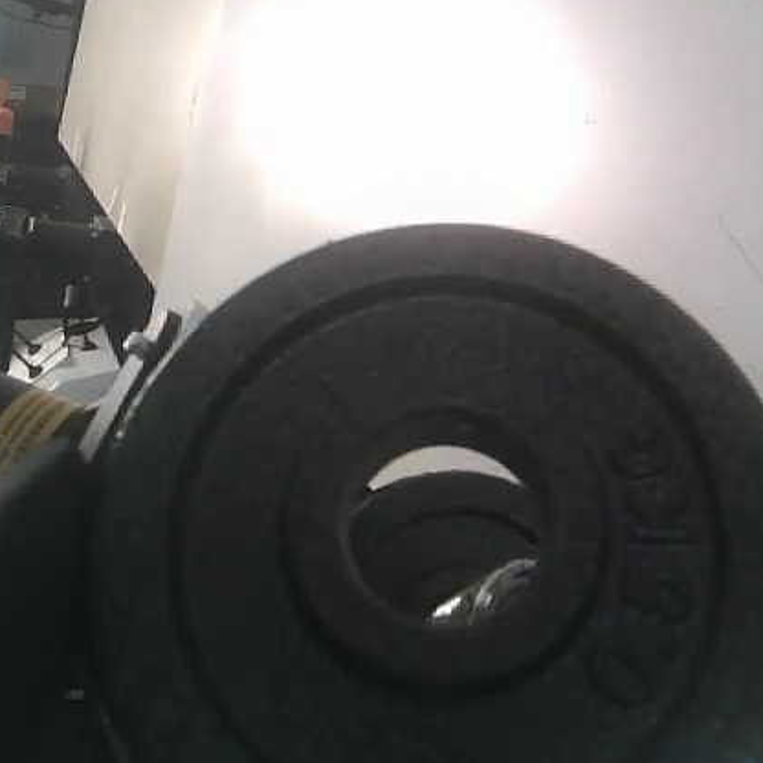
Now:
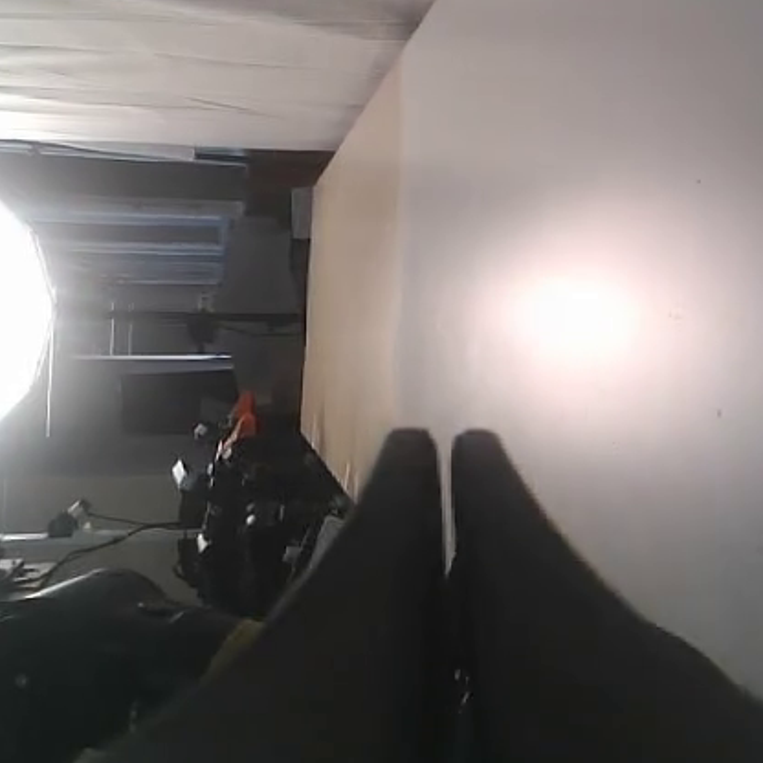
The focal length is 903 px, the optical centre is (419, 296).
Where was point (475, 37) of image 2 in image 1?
out of view
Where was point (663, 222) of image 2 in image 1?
[604, 9]
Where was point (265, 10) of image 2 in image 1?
out of view
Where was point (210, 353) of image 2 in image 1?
out of view
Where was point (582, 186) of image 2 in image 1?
out of view
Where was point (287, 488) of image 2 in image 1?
[38, 199]
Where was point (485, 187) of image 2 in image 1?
out of view
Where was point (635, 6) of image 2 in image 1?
out of view
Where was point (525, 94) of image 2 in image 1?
out of view
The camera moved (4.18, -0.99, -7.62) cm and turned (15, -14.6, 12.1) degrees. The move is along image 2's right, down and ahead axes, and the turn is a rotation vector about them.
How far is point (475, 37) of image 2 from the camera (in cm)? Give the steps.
In image 1: out of view, so can't triangulate
Depth ~ 83.8 cm
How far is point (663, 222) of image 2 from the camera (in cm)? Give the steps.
In image 1: (604, 9)
Lens distortion: small
With the camera's turn undone = (604, 9) rotated by (-15, 14.6, -12.1) degrees = (801, 184)
Disparity in x = 801 - 663 = 138 px
Pixels from centre = 801 - 419 = 382 px
Depth = (focal length * move right - pixels from centre * move ahead) / disparity = (903 * 4.18 - 382 * (-7.62)) / 138 = (3774.54 - (-2910.84)) / 138 = 6685.38 / 138 = 48.4 cm
